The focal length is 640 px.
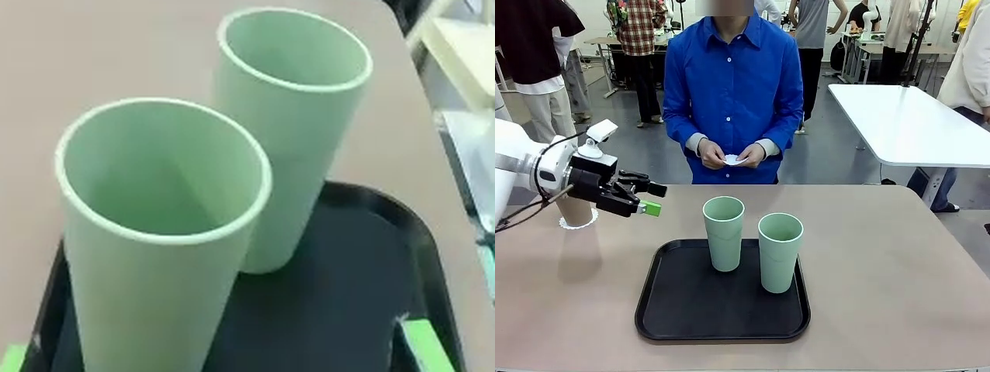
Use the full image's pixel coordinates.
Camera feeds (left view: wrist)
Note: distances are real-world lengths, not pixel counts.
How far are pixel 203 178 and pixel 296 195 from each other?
9.1cm

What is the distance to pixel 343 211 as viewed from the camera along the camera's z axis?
48.7cm

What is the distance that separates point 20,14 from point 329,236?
0.398m

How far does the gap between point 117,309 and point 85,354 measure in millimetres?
71

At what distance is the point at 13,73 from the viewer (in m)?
0.545

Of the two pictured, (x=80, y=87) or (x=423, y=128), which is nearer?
(x=80, y=87)

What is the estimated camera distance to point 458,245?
0.484 metres

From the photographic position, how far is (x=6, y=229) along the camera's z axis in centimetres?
41.7

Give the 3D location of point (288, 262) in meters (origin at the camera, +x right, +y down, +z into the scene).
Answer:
(0.029, 0.053, 0.441)

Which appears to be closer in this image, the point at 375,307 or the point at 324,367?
the point at 324,367

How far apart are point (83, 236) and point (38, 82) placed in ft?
1.154

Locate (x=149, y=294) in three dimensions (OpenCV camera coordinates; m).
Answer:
(-0.038, 0.043, 0.248)

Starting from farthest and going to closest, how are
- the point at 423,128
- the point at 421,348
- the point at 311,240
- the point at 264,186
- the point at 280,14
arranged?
the point at 423,128 > the point at 311,240 > the point at 280,14 > the point at 264,186 > the point at 421,348

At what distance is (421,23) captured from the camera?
1.398 meters

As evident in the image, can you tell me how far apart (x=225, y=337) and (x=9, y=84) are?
0.304 metres

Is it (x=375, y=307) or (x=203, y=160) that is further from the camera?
(x=375, y=307)

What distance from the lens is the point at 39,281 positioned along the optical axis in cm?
39.1

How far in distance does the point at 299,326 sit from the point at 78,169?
7.81 inches

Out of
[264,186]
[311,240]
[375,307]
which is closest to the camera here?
[264,186]

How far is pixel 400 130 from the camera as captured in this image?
0.589 metres

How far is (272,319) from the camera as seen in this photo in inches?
15.85

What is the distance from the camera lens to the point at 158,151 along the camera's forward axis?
29.7cm

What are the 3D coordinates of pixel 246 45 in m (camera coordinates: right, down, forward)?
(0.000, -0.084, 0.376)
